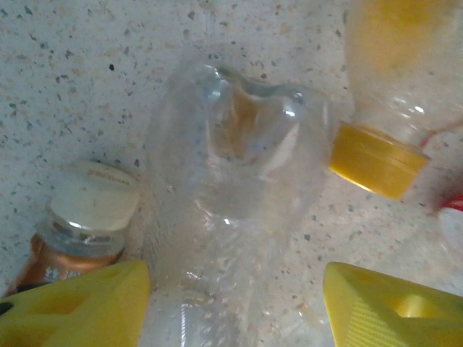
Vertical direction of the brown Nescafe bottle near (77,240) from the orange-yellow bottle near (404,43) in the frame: down
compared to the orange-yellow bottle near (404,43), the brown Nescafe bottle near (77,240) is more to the left in this shot.
